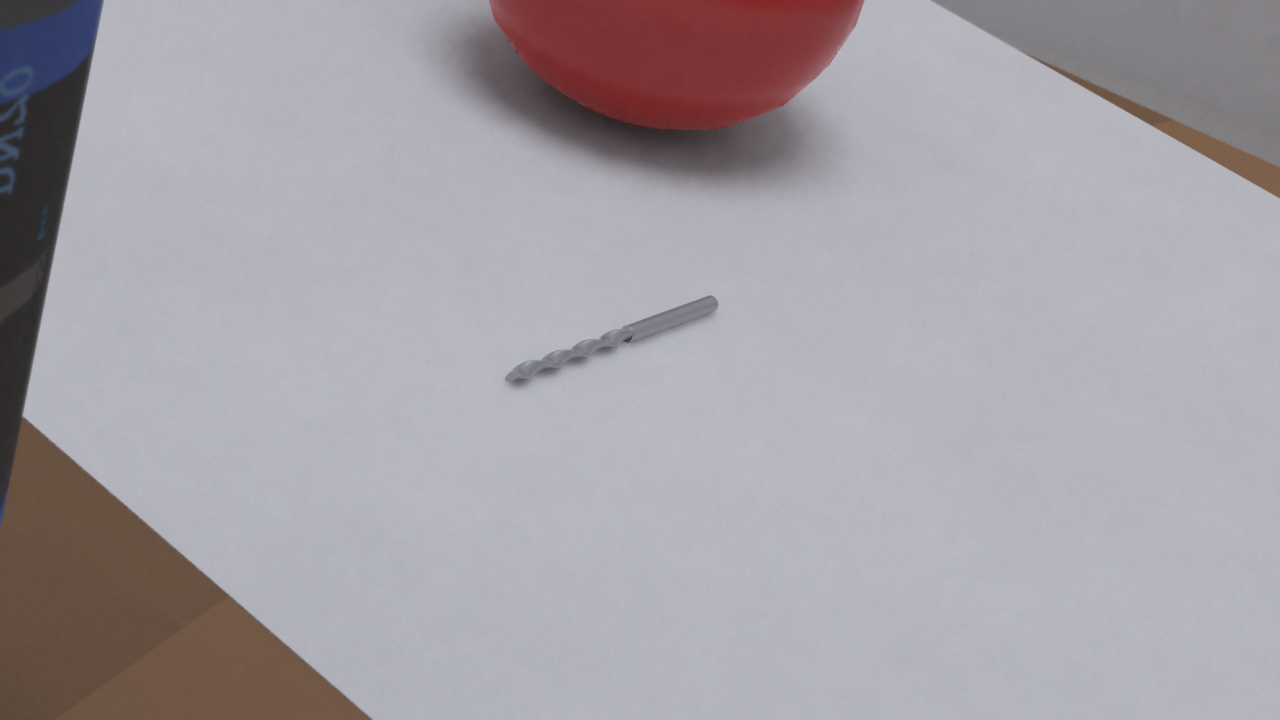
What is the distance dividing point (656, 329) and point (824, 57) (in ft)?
0.297

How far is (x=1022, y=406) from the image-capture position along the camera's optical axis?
47.8 centimetres

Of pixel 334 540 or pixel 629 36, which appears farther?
pixel 629 36

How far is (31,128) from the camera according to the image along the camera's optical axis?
23.7 centimetres

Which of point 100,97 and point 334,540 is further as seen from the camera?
point 100,97

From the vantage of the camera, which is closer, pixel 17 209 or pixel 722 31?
pixel 17 209

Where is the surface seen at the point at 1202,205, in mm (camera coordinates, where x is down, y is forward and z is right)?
(-35, 591, 127)

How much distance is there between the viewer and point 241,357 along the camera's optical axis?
41.6cm

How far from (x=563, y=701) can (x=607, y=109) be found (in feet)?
0.619

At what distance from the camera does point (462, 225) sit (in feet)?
1.569

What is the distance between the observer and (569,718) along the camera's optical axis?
357mm

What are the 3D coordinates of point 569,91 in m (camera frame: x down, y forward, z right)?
(-0.054, 0.523, -0.014)

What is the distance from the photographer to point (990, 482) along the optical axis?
449 mm

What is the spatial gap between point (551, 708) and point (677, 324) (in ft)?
0.399

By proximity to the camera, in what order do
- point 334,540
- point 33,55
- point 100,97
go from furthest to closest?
point 100,97 → point 334,540 → point 33,55

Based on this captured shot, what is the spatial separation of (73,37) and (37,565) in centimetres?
13.3

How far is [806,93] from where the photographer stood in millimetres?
583

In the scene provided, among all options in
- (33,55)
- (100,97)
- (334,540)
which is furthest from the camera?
(100,97)

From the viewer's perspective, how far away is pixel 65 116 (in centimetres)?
24.4

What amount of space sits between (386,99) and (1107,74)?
2431 mm

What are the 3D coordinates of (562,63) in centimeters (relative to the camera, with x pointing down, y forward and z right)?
(-5.8, 51.4, -1.5)

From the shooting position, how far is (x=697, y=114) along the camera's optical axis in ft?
1.699
